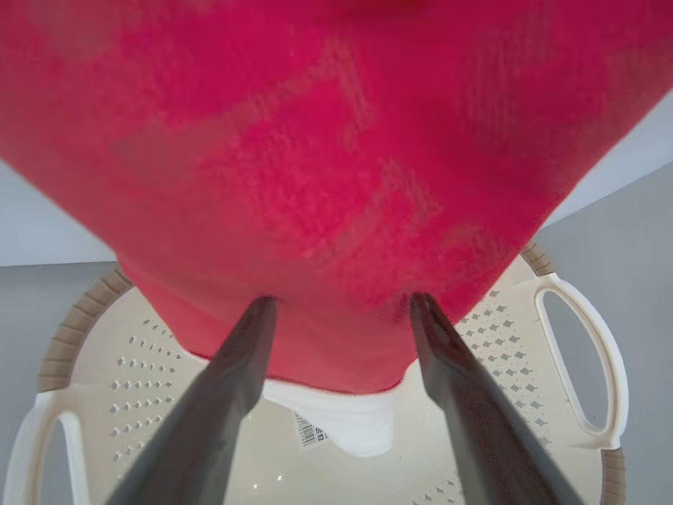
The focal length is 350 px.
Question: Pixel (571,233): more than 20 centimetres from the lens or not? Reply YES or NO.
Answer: YES

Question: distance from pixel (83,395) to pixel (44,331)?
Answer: 15.3 centimetres

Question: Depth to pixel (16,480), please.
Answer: 13.2 centimetres

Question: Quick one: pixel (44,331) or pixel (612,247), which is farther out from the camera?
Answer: Pixel (612,247)

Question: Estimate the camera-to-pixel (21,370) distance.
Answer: 26.7 centimetres

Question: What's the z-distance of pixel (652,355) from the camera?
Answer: 39.5 centimetres

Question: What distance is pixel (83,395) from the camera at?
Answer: 16.9 centimetres

